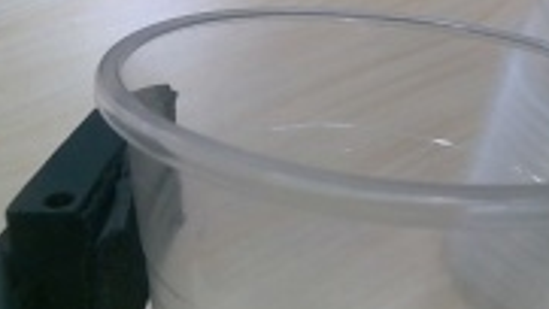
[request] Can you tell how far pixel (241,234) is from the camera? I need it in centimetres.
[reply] 6.5 centimetres, roughly.
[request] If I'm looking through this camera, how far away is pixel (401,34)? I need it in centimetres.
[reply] Looks like 12.6 centimetres.
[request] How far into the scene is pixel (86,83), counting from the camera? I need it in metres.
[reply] Maybe 0.305 metres.
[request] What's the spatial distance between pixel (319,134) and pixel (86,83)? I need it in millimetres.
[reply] Around 199 millimetres.
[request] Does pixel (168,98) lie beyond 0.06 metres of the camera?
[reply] yes
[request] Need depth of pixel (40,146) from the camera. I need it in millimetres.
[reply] Around 277 millimetres.
